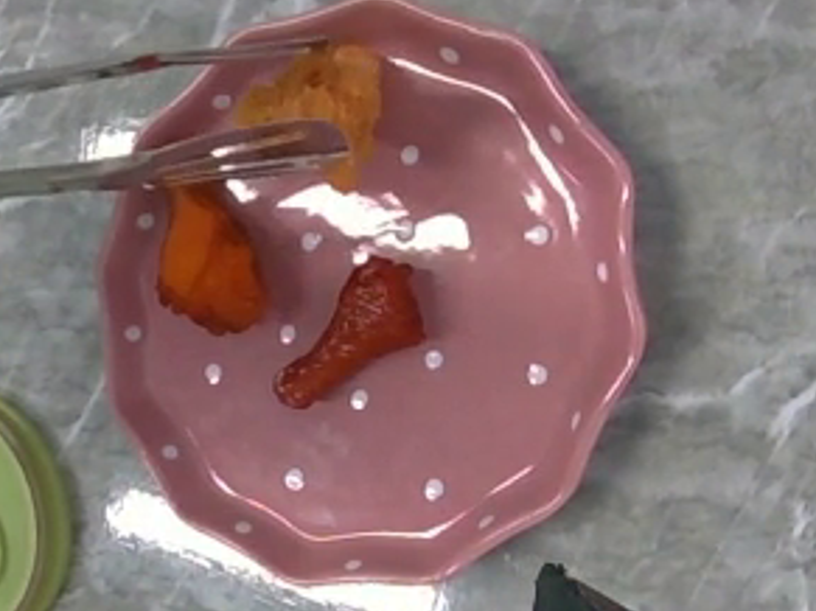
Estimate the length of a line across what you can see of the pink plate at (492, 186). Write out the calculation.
True span ≈ 19.2 cm
Edges: (230, 542), (526, 43)
Apparent span = sqrt((526 - 230)^2 + (542 - 43)^2) = 580 px
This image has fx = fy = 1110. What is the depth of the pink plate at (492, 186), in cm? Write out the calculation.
Distance from the camera = focal length * true span / apparent span = 1110 * 19.2 / 580 = 36.7 cm
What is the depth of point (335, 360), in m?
0.369
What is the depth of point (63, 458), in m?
0.459
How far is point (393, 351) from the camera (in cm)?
36.6
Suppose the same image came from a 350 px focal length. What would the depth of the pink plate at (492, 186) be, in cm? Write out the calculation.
Distance from the camera = focal length * true span / apparent span = 350 * 19.2 / 580 = 11.6 cm
